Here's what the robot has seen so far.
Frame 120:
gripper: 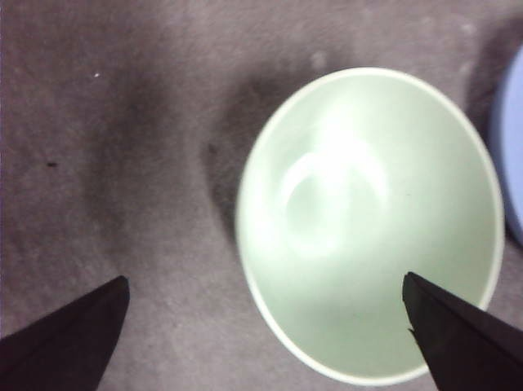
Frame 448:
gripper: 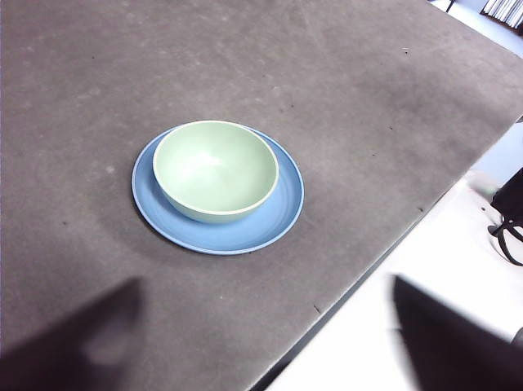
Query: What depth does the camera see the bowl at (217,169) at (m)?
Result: 0.463 metres.
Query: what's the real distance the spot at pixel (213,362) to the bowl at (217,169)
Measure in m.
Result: 0.224 metres.
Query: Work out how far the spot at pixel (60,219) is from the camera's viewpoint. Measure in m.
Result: 0.393 metres.
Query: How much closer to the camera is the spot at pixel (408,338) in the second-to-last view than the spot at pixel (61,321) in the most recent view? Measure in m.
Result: 0.153 metres.
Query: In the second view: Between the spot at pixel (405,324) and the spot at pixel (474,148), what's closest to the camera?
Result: The spot at pixel (405,324).
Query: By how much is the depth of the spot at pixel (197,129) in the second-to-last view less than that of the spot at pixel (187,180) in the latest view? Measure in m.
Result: 0.246 metres.
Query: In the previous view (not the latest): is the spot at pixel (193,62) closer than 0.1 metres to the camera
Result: Nope.
